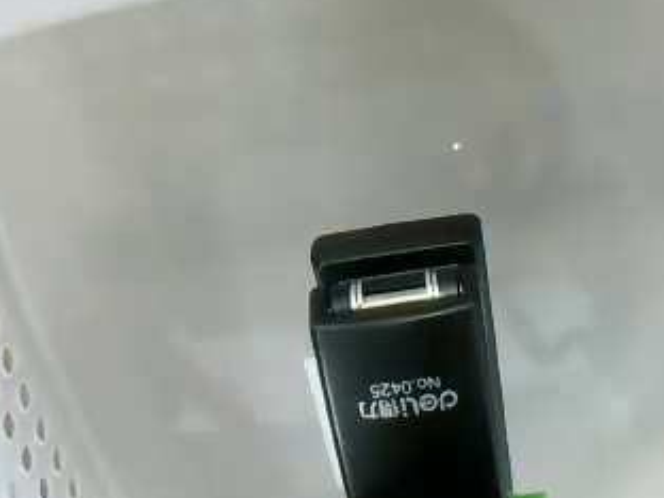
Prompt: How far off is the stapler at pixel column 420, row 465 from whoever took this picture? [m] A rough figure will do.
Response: 0.12 meters.

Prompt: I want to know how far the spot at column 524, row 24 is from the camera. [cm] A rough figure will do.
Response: Depth: 16 centimeters.

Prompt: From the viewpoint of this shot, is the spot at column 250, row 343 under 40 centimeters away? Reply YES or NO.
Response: YES

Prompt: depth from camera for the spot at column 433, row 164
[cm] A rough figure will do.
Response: Depth: 18 centimeters.

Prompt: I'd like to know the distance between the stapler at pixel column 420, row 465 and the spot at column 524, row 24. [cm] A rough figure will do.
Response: That's roughly 10 centimeters.

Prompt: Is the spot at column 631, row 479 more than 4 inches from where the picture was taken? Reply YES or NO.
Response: YES

